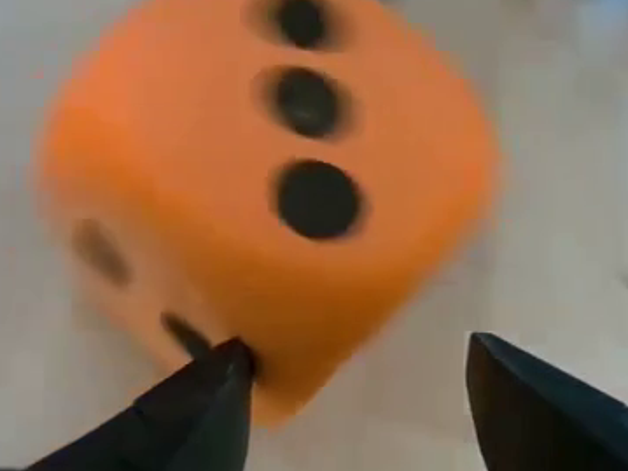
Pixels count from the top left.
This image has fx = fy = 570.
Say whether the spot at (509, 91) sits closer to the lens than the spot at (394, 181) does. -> no
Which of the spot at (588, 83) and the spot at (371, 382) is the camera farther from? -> the spot at (588, 83)
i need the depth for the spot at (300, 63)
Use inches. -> 4.9 inches
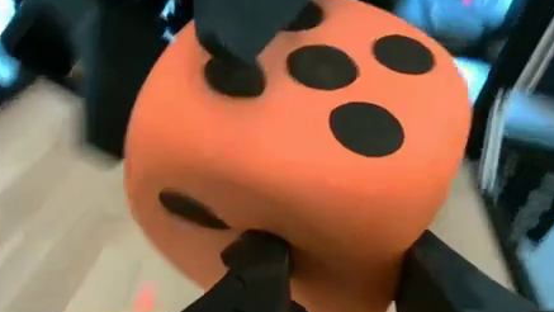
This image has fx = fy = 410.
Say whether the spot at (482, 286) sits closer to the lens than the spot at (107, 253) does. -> yes
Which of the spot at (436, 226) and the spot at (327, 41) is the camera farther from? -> the spot at (436, 226)
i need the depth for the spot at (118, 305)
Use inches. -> 14.1 inches
